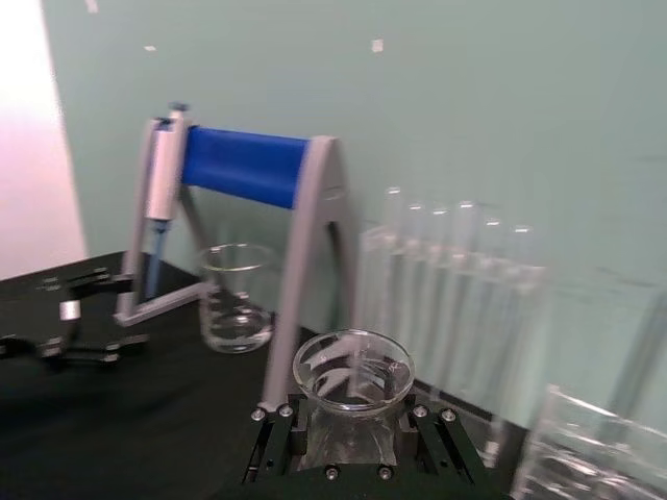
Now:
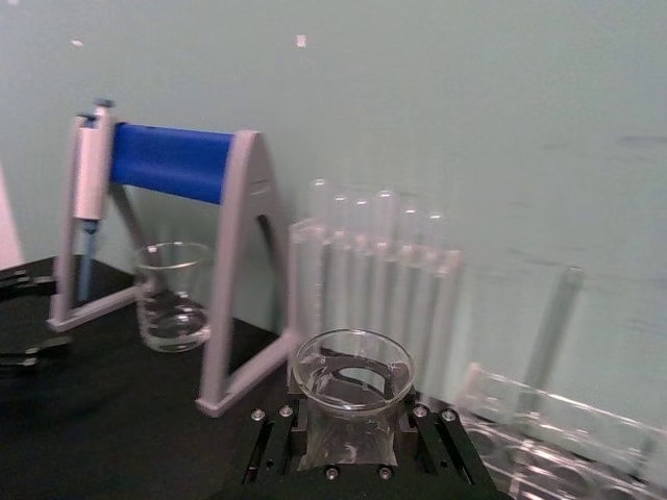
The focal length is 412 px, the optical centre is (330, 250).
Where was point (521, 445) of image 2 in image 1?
[606, 478]
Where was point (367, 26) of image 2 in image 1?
[451, 30]
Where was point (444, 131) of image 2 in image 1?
[531, 140]
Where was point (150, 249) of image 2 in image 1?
[213, 250]
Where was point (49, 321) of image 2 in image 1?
[116, 315]
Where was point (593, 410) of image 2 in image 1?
out of view
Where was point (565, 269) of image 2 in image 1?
[666, 291]
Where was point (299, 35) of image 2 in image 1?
[375, 40]
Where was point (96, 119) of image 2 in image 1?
[171, 122]
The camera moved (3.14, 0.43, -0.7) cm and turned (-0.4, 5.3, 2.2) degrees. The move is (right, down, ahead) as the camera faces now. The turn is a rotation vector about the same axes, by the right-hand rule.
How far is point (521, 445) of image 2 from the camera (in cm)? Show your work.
Same point in image 1: (606, 478)
Lens distortion: small
With the camera's turn undone = (606, 478) rotated by (0.4, -5.3, -2.2) degrees = (561, 452)
Disparity in x = 561 - 521 = 40 px
Pixels from centre = 561 - 330 = 231 px
Depth = (focal length × move right - pixels from centre × move ahead) / disparity = (412 × 3.14 - 231 × (-0.7)) / 40 = (1293.68 - (-161.7)) / 40 = 1455.38 / 40 = 36.4 cm
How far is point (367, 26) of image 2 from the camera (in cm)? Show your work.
Same point in image 1: (451, 30)
Lens distortion: small
With the camera's turn undone = (451, 30) rotated by (0.4, -5.3, -2.2) degrees = (403, 27)
Disparity in x = 403 - 367 = 36 px
Pixels from centre = 403 - 330 = 73 px
Depth = (focal length × move right - pixels from centre × move ahead) / disparity = (412 × 3.14 - 73 × (-0.7)) / 36 = (1293.68 - (-51.1)) / 36 = 1344.78 / 36 = 37.4 cm
